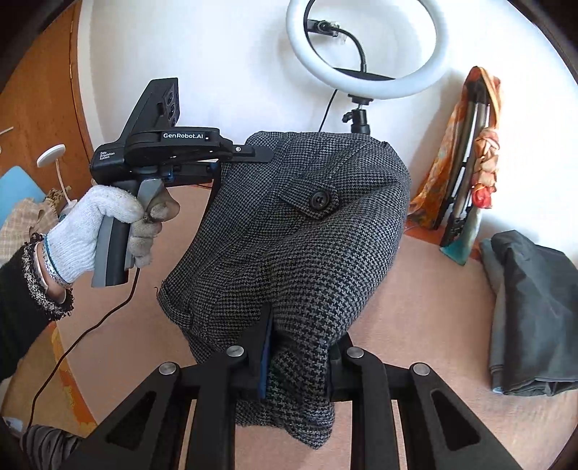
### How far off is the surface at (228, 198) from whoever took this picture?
7.9 inches

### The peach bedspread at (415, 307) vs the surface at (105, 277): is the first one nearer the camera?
no

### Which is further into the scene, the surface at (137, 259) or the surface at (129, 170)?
the surface at (137, 259)

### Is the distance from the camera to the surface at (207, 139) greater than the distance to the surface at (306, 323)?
yes

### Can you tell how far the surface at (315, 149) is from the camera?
7.7 inches

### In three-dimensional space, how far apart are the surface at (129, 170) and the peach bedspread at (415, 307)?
13.9 inches

